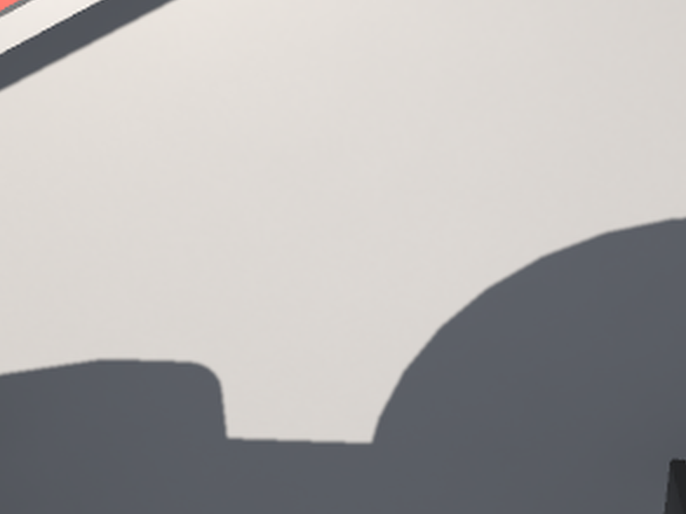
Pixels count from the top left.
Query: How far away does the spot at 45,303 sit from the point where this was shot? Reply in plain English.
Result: In this image, the depth of the spot at 45,303 is roughly 0.12m.
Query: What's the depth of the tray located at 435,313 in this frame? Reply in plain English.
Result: Seen from the camera, the tray located at 435,313 lies at a depth of 0.11m.
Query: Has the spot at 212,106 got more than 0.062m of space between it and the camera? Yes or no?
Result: Yes
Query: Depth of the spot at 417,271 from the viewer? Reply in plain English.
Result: The spot at 417,271 has a depth from the camera of 0.11m.
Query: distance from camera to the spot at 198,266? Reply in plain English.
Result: The distance from the camera to the spot at 198,266 is 0.11m.
